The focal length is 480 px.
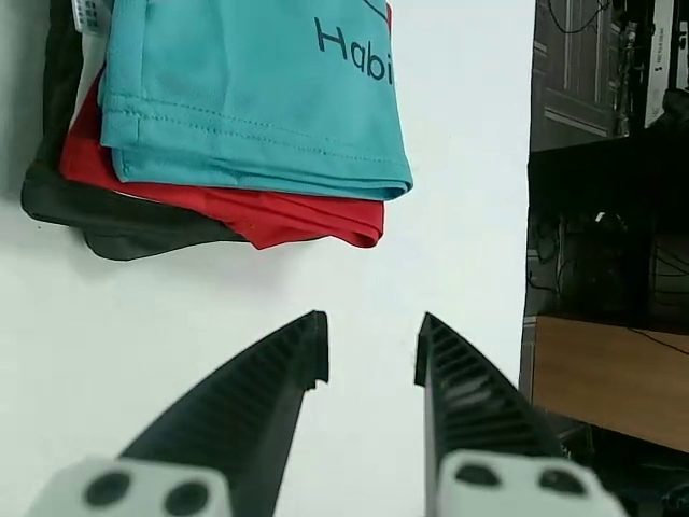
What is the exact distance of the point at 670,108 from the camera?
68.22 inches

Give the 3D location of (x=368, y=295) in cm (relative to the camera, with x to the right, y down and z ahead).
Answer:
(1.0, 2.4, 32.0)

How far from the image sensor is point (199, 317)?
25.5 cm

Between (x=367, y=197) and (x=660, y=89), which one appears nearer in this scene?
(x=367, y=197)

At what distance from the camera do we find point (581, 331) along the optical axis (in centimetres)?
153.0

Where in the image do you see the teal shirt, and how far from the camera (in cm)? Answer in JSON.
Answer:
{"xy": [247, 98], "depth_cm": 19.9}

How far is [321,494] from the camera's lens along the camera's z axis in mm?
302

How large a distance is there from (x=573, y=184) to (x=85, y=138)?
4.303ft

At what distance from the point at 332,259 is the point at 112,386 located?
0.452ft

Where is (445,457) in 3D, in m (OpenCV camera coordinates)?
(0.015, 0.034, 0.082)

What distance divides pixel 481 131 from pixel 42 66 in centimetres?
29.3

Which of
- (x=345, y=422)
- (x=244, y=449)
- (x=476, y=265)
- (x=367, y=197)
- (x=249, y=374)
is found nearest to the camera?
(x=244, y=449)

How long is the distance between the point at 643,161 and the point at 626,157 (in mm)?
40

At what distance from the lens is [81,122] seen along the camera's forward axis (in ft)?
0.61

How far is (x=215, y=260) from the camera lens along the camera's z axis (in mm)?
260

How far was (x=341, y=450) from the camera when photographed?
1.018ft

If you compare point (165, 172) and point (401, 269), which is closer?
point (165, 172)

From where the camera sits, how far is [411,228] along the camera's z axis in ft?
1.12
